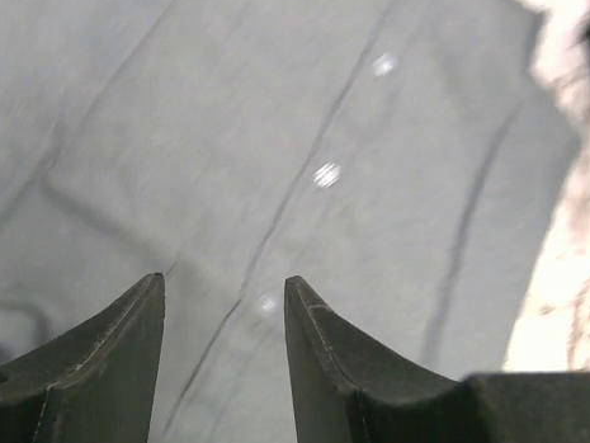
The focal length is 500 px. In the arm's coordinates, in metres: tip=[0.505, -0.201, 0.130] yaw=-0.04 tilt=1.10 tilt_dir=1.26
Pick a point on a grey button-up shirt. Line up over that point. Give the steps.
Grey button-up shirt: pixel (229, 103)
Spot straight below the gripper: (134, 292)
Error right in the image ≈ 0.046 m
Error up in the image ≈ 0.101 m
Image right, in the arm's axes = (cos(yaw), sin(yaw)) = (cos(-0.04), sin(-0.04)) = (0.999, -0.040)
Image up, in the arm's axes = (-sin(yaw), cos(yaw)) = (0.040, 0.999)
Move = error right · image right + error up · image up = 0.046 · (0.999, -0.040) + 0.101 · (0.040, 0.999) = (0.050, 0.099) m
Target = tip + move = (0.505, -0.201) + (0.050, 0.099) = (0.555, -0.102) m
Length of the move = √(0.050² + 0.099²) = 0.111 m
Already lined up (within 0.02 m)? 0.111 ≥ 0.02, so no
